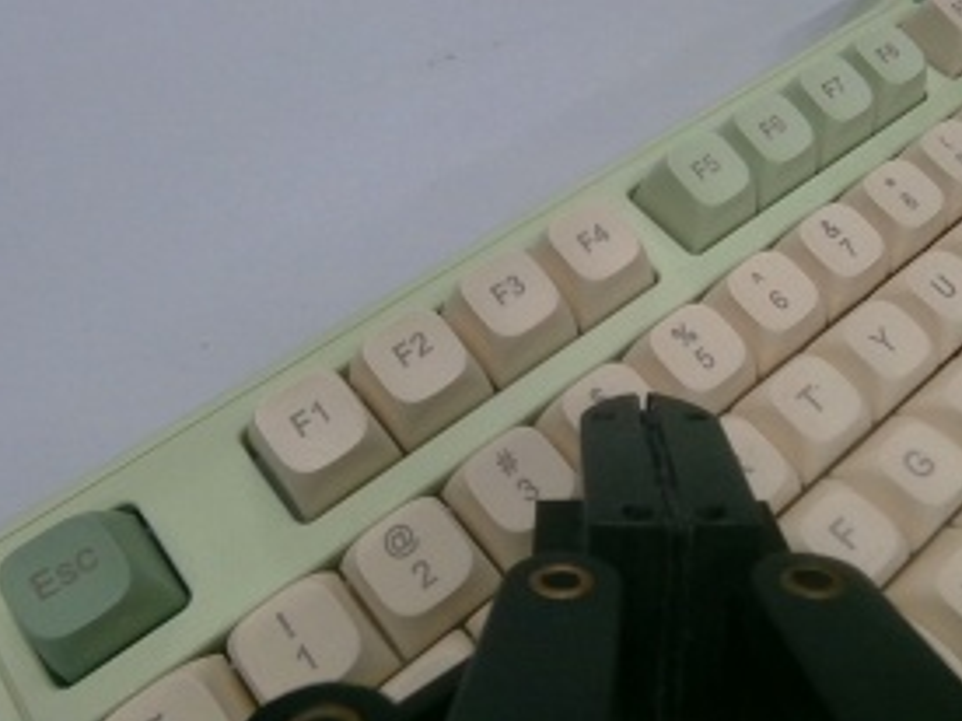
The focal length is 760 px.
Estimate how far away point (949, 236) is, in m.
0.148
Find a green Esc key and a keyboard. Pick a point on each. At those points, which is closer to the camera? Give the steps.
Green Esc key: pixel (92, 589), depth ≈ 10.2 cm
Keyboard: pixel (946, 260), depth ≈ 14.3 cm
Comparison: 10.2 < 14.3
Answer: green Esc key
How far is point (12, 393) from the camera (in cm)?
16.2
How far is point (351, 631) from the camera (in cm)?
10.3
